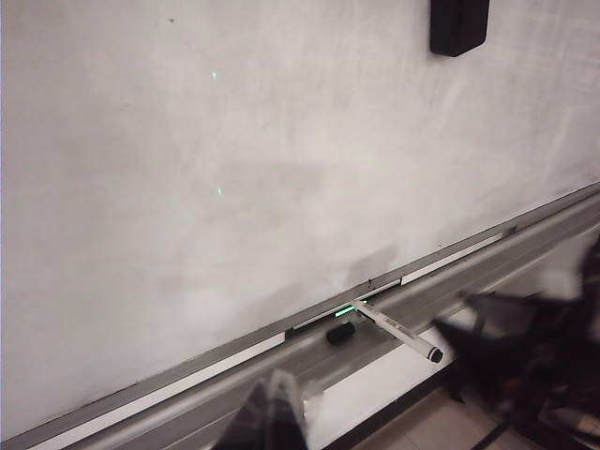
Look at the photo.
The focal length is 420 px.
**how far is the spot at pixel (258, 295) from the spot at pixel (345, 354) in real life**
5 in

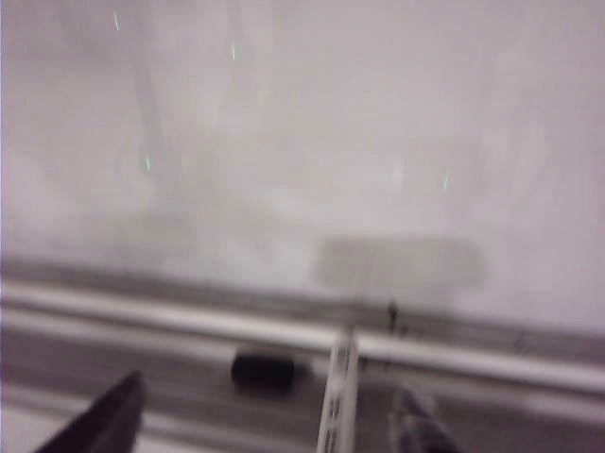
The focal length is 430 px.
**how far is the spot at pixel (585, 403) from the spot at pixel (588, 21) in real life**
7 in

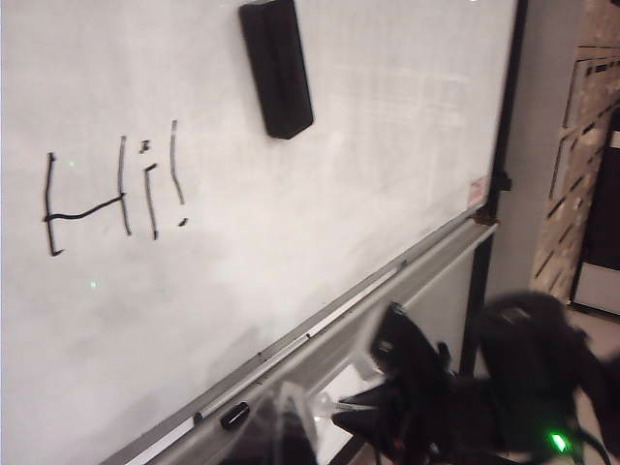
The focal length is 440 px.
**how far is the spot at pixel (272, 149) from the spot at pixel (33, 381) in real life**
12 in

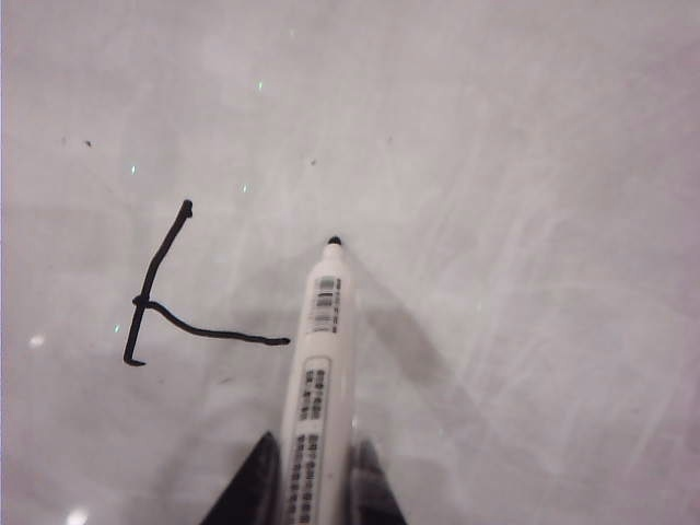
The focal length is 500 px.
**how far is the spot at pixel (400, 277) from the spot at pixel (48, 188) in real life**
5 in

